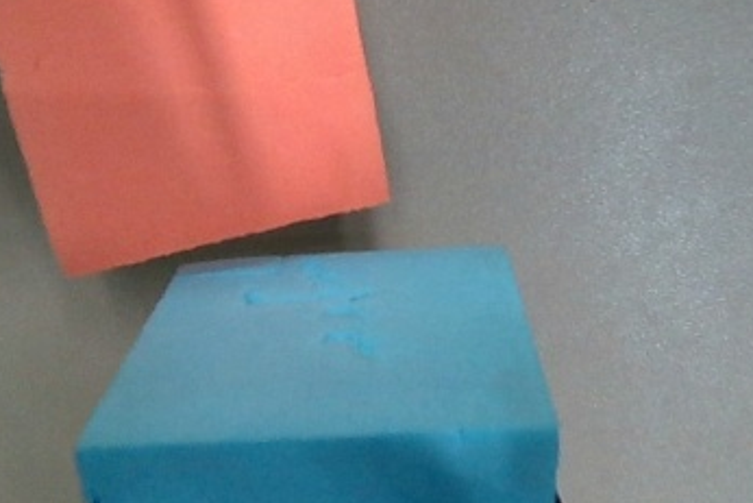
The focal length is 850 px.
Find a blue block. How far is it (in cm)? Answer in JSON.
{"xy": [318, 447], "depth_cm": 10.2}
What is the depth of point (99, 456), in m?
0.102
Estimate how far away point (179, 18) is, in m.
0.138
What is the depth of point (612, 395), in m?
0.240
